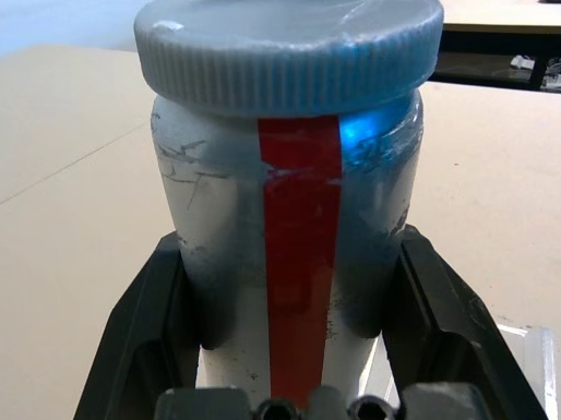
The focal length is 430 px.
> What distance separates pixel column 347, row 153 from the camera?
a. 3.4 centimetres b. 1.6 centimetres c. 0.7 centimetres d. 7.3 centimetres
d. 7.3 centimetres
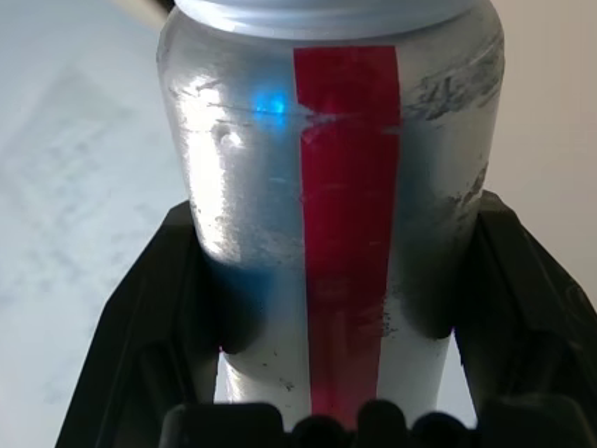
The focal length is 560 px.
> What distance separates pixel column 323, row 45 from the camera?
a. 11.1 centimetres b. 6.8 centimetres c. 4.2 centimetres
b. 6.8 centimetres
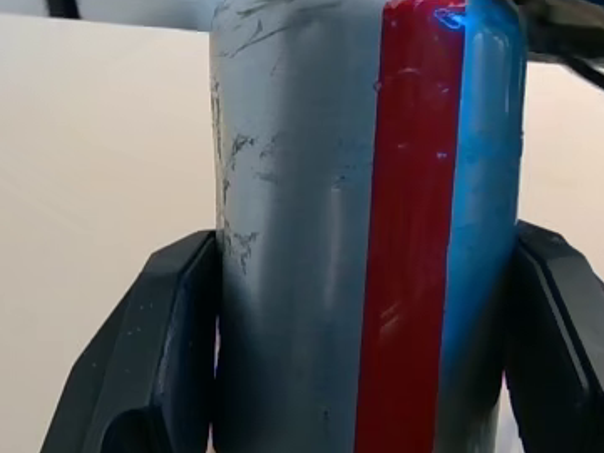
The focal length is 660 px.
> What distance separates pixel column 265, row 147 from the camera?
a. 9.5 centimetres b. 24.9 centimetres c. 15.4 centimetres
a. 9.5 centimetres
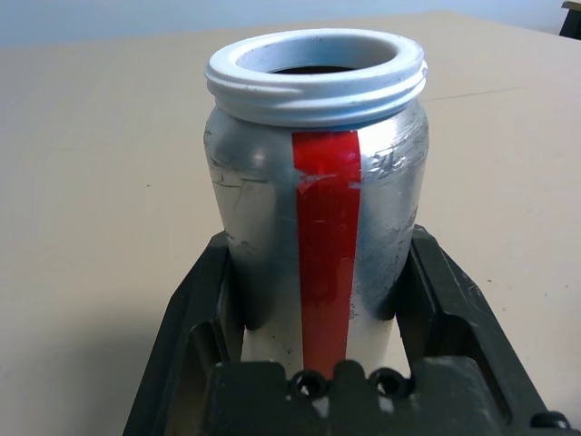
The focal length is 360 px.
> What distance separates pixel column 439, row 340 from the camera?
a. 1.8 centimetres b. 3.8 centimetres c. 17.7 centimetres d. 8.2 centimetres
d. 8.2 centimetres
